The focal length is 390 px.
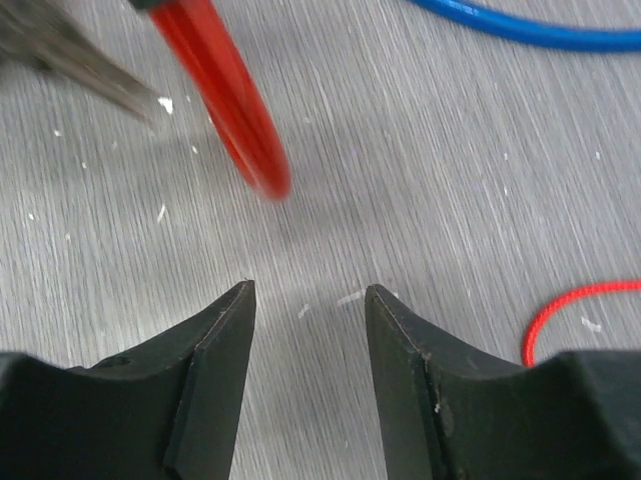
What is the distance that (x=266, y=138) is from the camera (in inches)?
4.28

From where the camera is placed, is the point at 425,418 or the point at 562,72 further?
the point at 562,72

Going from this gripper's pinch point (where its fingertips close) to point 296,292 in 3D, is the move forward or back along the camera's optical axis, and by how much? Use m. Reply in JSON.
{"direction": "forward", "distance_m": 0.065}

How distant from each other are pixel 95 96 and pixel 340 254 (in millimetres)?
168

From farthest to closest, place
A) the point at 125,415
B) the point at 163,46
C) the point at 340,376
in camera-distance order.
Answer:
1. the point at 163,46
2. the point at 340,376
3. the point at 125,415

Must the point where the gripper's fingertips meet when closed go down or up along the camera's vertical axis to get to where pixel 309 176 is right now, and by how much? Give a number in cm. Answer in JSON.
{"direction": "up", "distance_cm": 5.7}

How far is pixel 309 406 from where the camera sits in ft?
0.673

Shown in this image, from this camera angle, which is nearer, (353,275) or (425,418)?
(425,418)

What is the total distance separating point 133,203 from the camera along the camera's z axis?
21.7 centimetres

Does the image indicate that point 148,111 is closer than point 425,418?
No

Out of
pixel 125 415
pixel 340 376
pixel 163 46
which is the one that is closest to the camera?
pixel 125 415

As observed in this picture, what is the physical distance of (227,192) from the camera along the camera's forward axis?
221mm

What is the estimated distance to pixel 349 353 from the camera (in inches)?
8.28

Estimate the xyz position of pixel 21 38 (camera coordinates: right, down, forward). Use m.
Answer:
(-0.172, -0.121, 0.229)

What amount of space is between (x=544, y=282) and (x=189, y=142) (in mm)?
217

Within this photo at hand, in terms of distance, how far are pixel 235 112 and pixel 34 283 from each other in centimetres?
18.0

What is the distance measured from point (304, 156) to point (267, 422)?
0.146 m

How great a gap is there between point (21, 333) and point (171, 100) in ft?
0.493

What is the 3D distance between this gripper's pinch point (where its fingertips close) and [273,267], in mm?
69

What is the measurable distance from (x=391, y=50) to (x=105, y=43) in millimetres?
172

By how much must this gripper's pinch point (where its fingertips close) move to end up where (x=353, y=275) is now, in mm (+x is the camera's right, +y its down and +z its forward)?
(23, -1, 68)

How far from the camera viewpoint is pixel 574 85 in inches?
9.57

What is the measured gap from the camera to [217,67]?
8.5 cm

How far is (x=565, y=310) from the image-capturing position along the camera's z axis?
0.721ft

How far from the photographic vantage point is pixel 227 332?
10.2 centimetres

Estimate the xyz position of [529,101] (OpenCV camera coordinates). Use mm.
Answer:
(132, -88, 240)

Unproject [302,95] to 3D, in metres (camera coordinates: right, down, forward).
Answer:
(-0.007, -0.088, 0.233)
